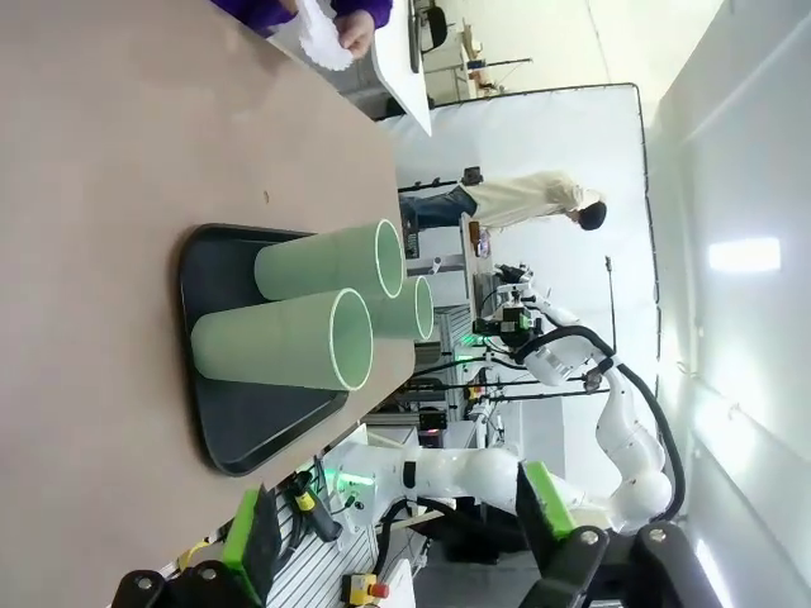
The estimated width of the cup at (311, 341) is 7.0cm.
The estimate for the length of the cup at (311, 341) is 16.8cm.
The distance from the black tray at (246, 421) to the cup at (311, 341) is 20.4cm.
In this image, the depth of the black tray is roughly 49.4cm.
